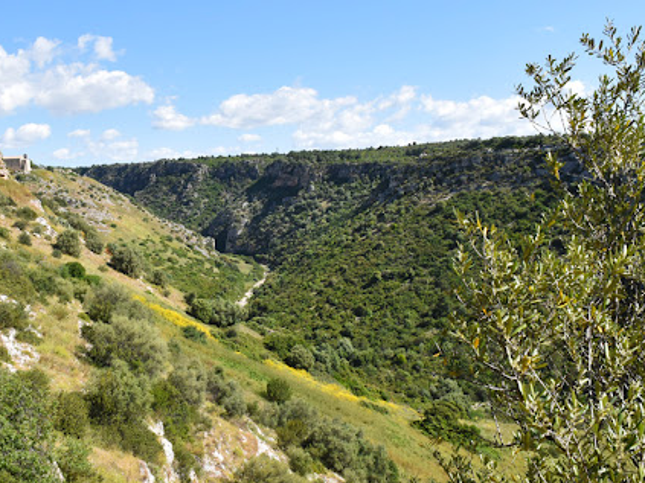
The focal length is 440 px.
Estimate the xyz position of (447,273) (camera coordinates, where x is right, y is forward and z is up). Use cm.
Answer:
(1723, 6393, -453)

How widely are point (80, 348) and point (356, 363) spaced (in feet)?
128

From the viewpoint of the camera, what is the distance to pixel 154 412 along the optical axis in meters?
16.7

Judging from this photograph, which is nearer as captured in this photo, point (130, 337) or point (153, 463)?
point (153, 463)

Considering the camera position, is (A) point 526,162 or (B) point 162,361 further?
(A) point 526,162

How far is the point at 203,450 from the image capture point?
1725 centimetres

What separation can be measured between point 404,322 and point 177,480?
48.2m

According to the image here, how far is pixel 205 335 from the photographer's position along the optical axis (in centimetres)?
3491

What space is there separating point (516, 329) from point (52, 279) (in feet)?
82.4

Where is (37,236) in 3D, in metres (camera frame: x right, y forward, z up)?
(-23.42, 34.42, 0.34)

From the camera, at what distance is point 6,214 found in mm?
34345

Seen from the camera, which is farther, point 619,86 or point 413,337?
point 413,337

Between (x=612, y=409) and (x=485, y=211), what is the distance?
74175 millimetres

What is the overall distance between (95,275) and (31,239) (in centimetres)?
603

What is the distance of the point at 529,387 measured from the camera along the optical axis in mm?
4378

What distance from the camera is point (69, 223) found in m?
48.2

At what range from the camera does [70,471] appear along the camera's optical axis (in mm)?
11193

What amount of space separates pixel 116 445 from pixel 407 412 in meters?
33.3

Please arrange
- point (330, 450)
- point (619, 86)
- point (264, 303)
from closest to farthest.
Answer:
point (619, 86) < point (330, 450) < point (264, 303)

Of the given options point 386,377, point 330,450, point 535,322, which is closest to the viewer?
point 535,322

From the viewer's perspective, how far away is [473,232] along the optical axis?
5732 mm

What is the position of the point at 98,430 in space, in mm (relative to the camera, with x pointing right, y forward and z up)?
(-7346, 13903, -6187)

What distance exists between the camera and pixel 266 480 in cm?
1699
